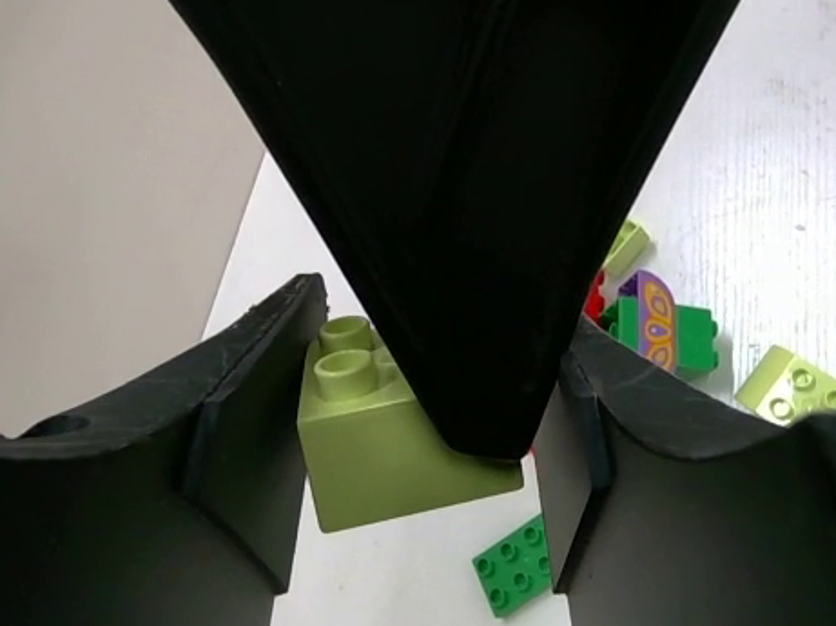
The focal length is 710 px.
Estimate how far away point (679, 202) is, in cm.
41.6
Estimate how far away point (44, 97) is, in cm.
49.3
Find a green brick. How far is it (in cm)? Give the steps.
Pixel: (512, 568)
Opposite edges: (502, 541), (537, 596)
Size in the image = sqrt((537 - 502)**2 + (596 - 541)**2) = 65 px
True size ~ 3.2 cm
Distance = focal length * true size / size in the image = 710 * 3.2 / 65 = 35.0 cm
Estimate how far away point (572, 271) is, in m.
0.094
